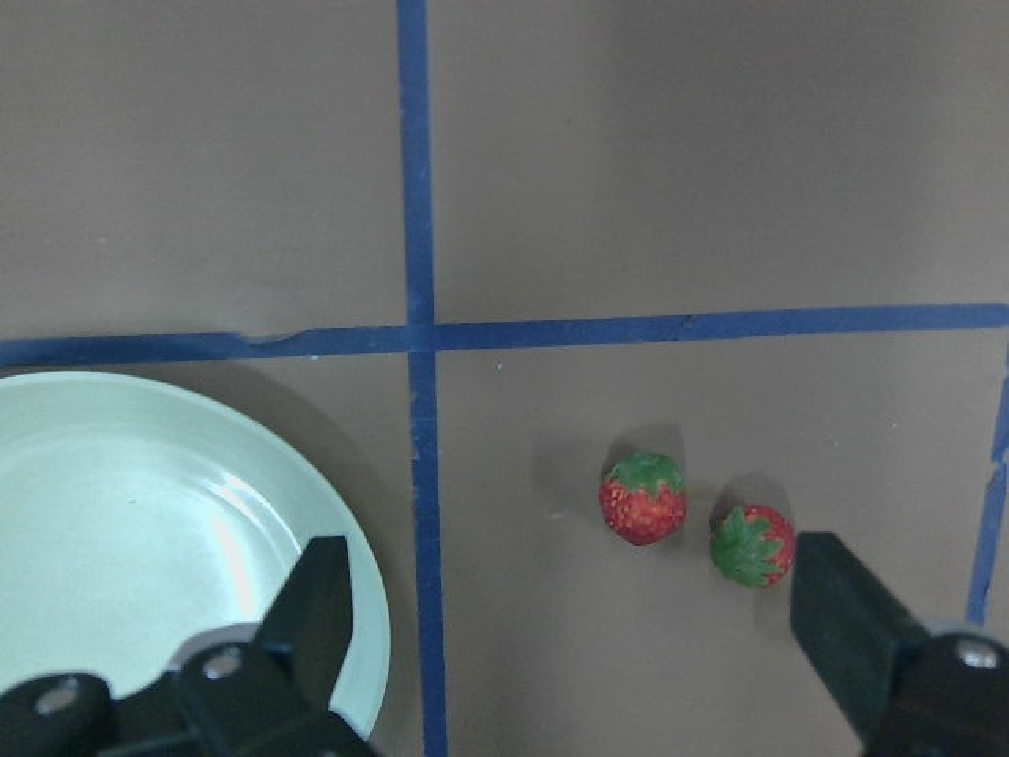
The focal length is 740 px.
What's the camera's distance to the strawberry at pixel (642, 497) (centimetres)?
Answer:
26 centimetres
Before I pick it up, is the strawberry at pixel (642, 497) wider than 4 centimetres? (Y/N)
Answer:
N
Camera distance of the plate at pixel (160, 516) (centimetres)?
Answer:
26 centimetres
